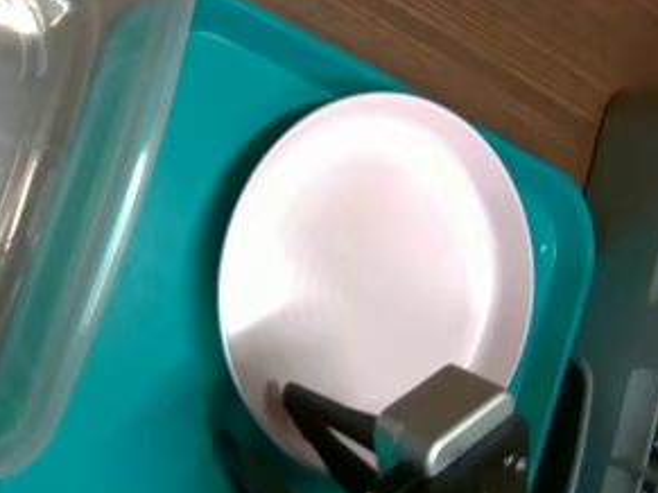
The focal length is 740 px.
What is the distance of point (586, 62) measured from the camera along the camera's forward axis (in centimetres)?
46.9

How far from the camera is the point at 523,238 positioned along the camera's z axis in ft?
1.34

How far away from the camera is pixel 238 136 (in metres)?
0.34

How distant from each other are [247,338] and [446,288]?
0.392 ft

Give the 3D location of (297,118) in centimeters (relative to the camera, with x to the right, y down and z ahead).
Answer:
(-1.7, -6.1, 36.0)

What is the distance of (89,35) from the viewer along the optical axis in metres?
0.30

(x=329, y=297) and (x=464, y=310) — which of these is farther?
(x=464, y=310)

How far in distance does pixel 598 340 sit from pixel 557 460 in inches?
2.78

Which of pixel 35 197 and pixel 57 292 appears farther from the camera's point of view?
pixel 35 197

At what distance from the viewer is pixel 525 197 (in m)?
0.43

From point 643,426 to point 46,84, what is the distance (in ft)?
1.12

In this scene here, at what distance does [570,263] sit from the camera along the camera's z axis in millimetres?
446

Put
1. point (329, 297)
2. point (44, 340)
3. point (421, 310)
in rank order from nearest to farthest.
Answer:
point (44, 340)
point (329, 297)
point (421, 310)

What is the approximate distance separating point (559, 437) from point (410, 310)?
0.12 meters

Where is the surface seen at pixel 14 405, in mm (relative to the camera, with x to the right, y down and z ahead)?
(-93, 47, 204)

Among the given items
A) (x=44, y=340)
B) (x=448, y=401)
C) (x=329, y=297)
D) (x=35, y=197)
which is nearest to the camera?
(x=44, y=340)

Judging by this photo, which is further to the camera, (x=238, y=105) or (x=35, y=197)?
(x=238, y=105)

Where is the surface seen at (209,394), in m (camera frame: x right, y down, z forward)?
(-0.056, 0.069, 0.336)

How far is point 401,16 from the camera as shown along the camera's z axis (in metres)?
0.39

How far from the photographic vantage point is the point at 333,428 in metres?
0.33

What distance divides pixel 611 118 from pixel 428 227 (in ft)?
0.51

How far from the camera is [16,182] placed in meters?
0.29

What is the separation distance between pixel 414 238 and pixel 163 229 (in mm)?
136
